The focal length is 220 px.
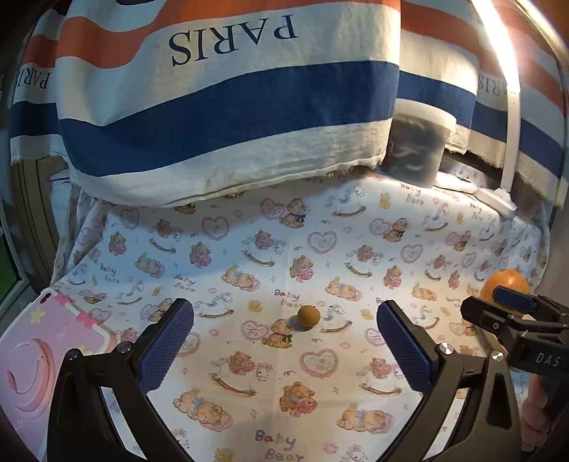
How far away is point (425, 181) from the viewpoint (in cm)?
23.6

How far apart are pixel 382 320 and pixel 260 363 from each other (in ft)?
0.409

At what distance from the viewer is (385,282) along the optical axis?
0.277 m

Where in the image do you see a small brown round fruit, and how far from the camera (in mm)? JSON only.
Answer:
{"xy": [308, 315], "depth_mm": 209}

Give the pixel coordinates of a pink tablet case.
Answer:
(39, 352)

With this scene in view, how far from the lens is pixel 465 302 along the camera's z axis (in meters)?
0.116

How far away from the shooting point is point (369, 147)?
0.191 m

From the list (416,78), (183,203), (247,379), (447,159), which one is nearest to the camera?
(247,379)

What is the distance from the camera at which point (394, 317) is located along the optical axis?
0.086 metres

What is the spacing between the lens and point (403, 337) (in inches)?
2.96

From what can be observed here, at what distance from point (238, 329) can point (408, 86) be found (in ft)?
1.316

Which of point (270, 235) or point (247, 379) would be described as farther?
point (270, 235)

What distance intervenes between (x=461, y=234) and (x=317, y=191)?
9.10 inches

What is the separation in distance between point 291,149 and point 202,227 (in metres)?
0.148

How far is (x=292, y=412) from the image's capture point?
0.132 metres

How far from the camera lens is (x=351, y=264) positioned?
276mm

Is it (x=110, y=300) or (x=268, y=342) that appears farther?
(x=110, y=300)

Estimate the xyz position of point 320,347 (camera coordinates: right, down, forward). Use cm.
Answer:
(3.6, 10.8, 19.3)

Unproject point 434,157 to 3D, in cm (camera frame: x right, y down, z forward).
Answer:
(19.7, -10.4, 22.0)
